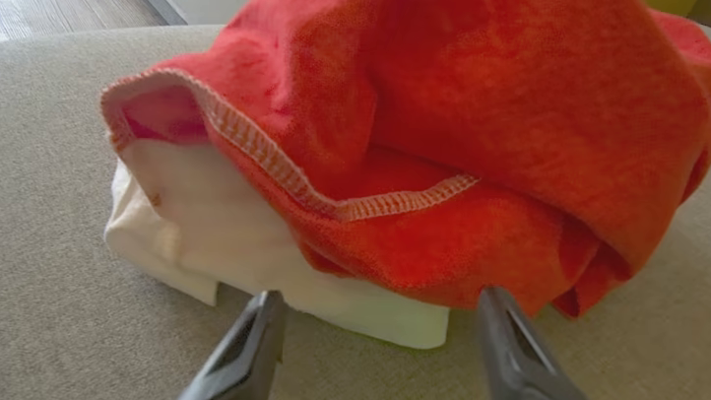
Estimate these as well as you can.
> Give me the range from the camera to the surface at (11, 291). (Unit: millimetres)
165mm
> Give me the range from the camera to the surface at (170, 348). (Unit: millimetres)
150mm
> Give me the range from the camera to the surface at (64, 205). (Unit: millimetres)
191mm
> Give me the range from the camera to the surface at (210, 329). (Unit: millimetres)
154mm
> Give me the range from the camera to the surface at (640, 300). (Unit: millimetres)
200mm
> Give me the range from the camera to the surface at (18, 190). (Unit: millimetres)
196mm
